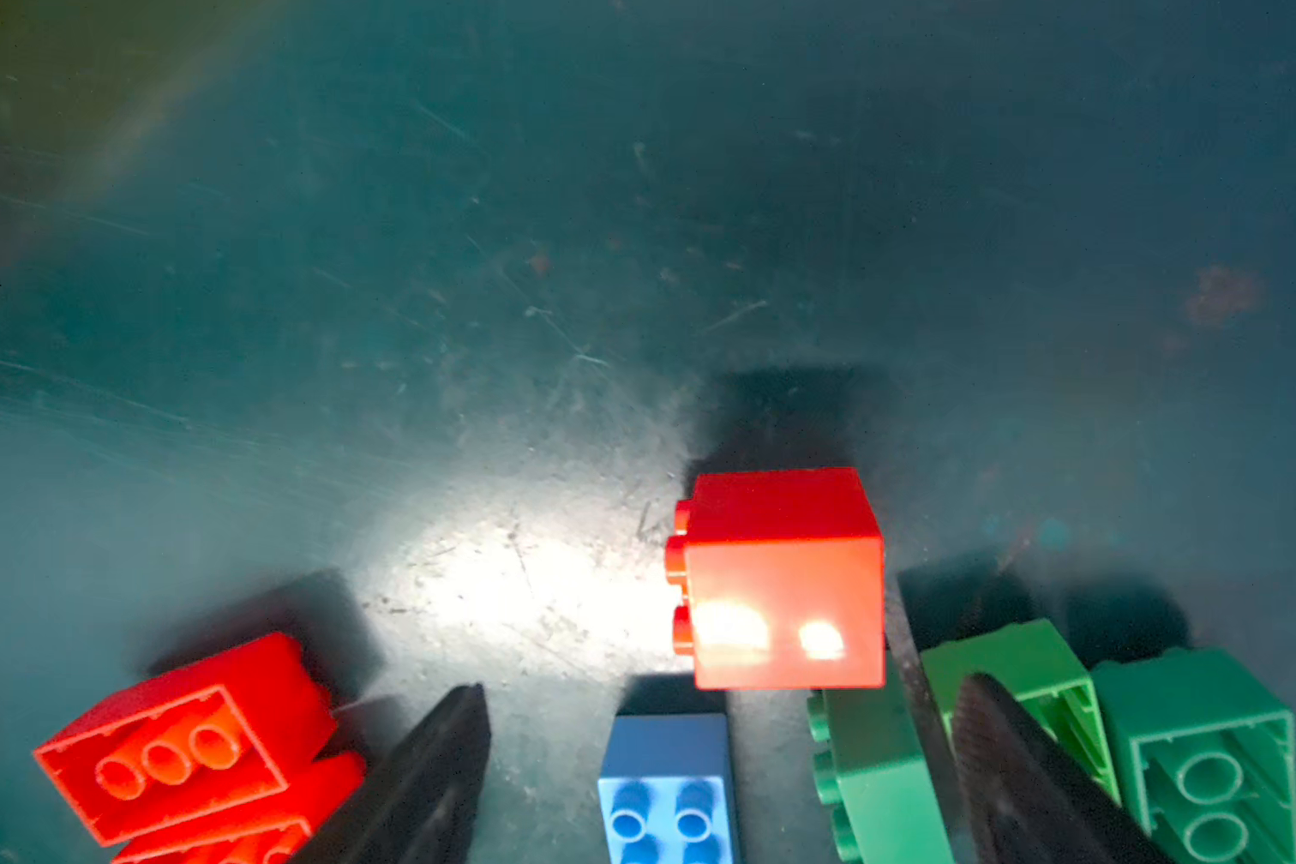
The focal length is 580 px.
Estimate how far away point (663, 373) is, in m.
0.135
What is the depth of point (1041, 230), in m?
0.121
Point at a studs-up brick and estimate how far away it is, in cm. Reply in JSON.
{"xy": [665, 772], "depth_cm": 14.2}
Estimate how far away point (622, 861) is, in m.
0.144
